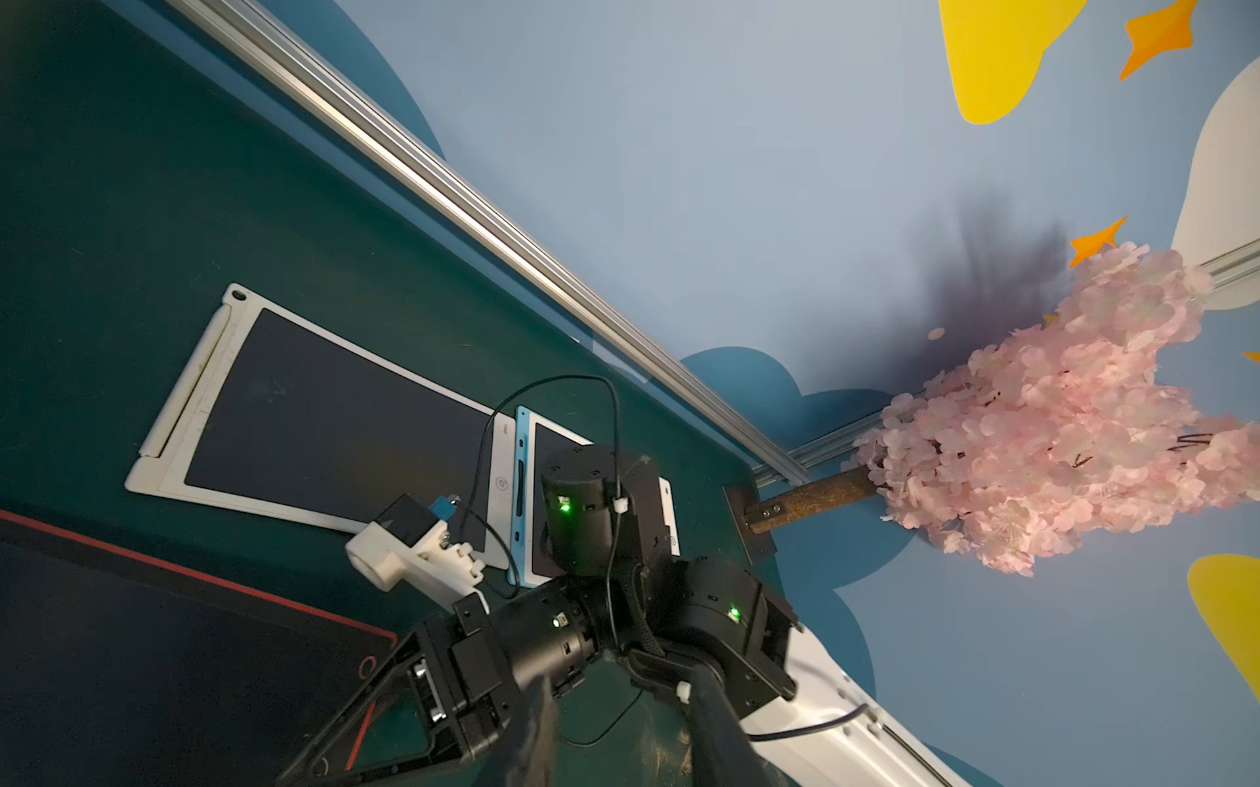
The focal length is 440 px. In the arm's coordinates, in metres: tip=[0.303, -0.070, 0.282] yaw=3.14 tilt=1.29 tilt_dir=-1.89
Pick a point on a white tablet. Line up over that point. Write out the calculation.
White tablet: at (299, 430)
Where the gripper would land: (259, 748)
Offset right in the image ≈ -0.053 m (measured in the arm's xy plane; from this camera angle, the point appears right of the landing spot)
Offset up in the image ≈ 0.168 m
Image right, in the arm's axes = (cos(yaw), sin(yaw)) = (cos(3.14), sin(3.14)) = (-1.000, 0.002)
Image up, in the arm's axes = (-sin(yaw), cos(yaw)) = (-0.002, -1.000)
Move = offset right * image right + offset up * image up = -0.053 * (-1.000, 0.002) + 0.168 * (-0.002, -1.000) = (0.053, -0.168) m
Target = tip + move = (0.303, -0.070) + (0.053, -0.168) = (0.356, -0.238) m
Length of the move = sqrt(0.053^2 + (-0.168)^2) = 0.176 m
Lined up before the move (within 0.02 m)? 0.176 >= 0.02, so no
